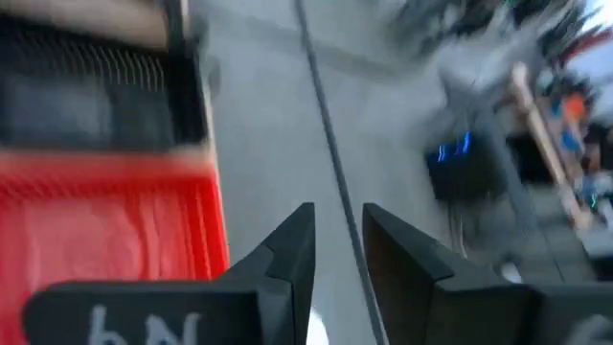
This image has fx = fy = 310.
Okay, the point at (275, 31) versus the point at (40, 79): which one's closer to the camera? The point at (40, 79)
Please give distance of the point at (430, 213) from the point at (275, 31). Answer in metres. 1.64 m
Is it the point at (430, 213) or the point at (157, 28) that's farther from the camera? The point at (430, 213)
the point at (487, 203) further from lens than the point at (477, 41)
Return a boolean. False
Find the distance between the point at (559, 55) and the camera. Answer in metres. 2.76 m
What's the distance between the point at (559, 55) and the point at (487, 203)? Answer in metres. 1.59 m
